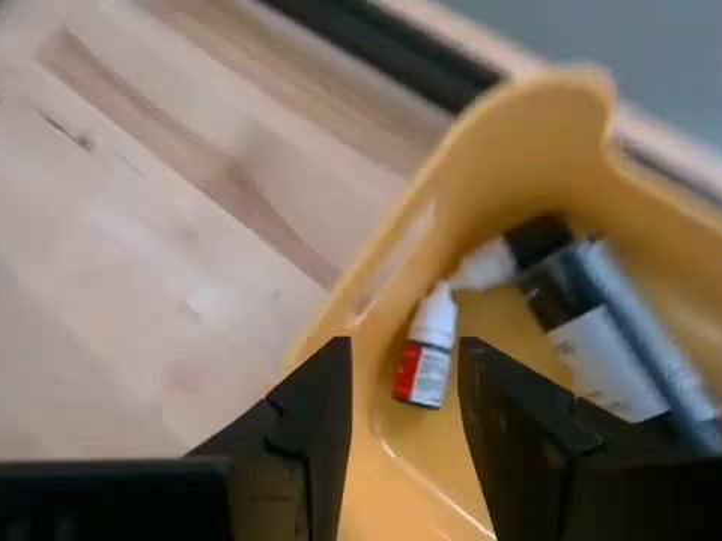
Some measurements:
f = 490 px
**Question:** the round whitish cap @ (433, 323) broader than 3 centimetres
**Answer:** no

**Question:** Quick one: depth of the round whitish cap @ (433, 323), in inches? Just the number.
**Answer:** 7.1

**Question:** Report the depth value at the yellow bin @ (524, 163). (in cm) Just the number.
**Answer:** 15.5

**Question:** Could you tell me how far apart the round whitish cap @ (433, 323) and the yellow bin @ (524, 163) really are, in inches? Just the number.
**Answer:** 2.6

